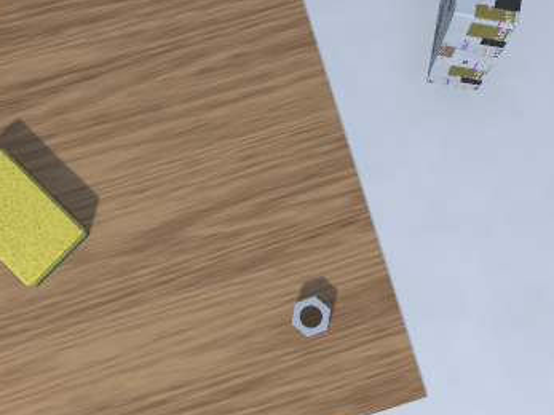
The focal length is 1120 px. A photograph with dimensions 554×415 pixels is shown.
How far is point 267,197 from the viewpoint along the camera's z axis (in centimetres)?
82.8

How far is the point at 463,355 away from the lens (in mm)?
811

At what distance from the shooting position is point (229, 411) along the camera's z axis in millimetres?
812

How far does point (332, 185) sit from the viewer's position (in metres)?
0.827

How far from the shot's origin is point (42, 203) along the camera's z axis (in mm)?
810

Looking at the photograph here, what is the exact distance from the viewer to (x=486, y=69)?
0.767m

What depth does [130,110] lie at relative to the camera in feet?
2.756

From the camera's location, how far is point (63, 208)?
811 mm
